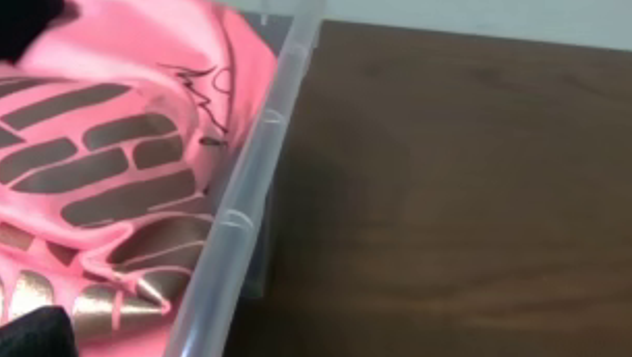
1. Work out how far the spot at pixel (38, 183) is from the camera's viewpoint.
18cm
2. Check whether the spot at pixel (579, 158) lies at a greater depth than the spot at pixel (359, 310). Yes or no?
Yes
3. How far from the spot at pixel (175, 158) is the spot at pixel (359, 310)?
15cm
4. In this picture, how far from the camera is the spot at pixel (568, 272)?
36cm
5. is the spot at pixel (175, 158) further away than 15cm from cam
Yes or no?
Yes
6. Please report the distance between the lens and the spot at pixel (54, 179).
18cm
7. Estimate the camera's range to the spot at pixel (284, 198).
41cm
